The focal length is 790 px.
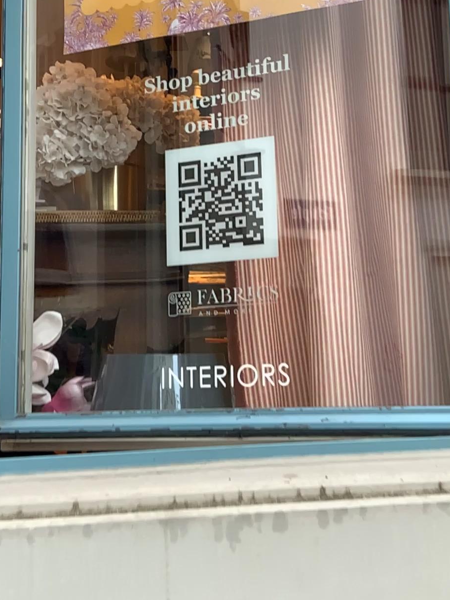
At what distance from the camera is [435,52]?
151 centimetres

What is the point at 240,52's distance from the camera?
4.82 ft

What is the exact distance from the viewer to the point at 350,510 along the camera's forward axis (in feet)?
2.98

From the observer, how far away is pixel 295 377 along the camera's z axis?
1425 millimetres

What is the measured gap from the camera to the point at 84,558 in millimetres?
881

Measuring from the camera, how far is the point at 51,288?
1.72m

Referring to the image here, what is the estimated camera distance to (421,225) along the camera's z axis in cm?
142

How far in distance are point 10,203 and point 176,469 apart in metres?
0.90

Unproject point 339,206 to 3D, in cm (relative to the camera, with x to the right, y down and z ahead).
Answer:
(20, -16, 137)

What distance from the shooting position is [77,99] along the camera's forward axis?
166cm

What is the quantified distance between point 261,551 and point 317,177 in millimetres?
693

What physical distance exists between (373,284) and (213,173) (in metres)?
0.35

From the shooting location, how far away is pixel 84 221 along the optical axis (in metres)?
1.73

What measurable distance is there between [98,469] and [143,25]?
33.5 inches

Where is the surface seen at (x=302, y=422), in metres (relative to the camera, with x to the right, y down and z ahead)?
(0.11, 0.18, 1.18)

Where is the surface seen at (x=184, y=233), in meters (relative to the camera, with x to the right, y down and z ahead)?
(-0.07, -0.12, 1.37)
